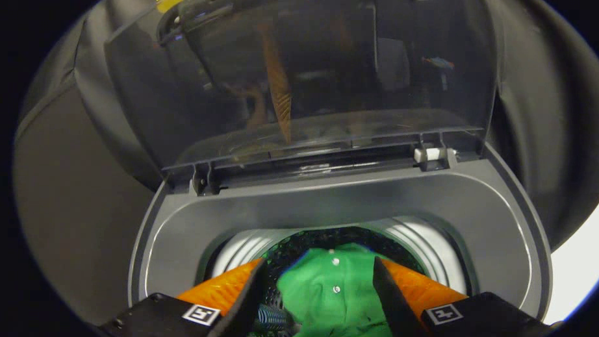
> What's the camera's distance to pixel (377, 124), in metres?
0.166 m
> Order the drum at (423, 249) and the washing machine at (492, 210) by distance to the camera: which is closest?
the washing machine
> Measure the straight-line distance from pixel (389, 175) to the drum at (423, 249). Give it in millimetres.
102 mm
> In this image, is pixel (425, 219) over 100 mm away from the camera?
yes
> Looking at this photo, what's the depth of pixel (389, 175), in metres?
0.175 m
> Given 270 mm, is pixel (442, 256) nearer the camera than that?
yes
